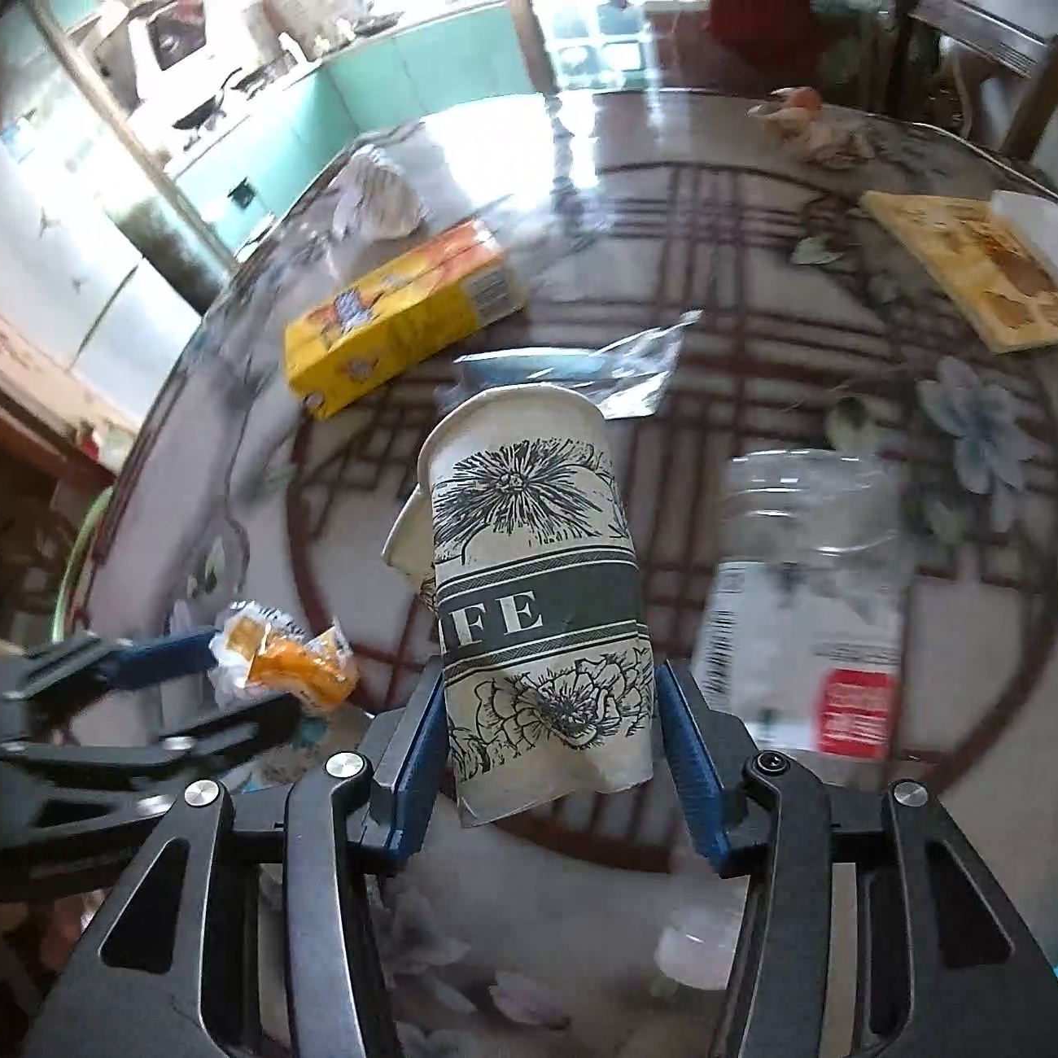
Compared with the orange wrapper seen at (295, 652), the crumpled paper cup seen at (535, 602) sits to the right in the photo.
the orange wrapper seen at (295, 652) is the destination; in depth from the camera, the crumpled paper cup seen at (535, 602) goes farther
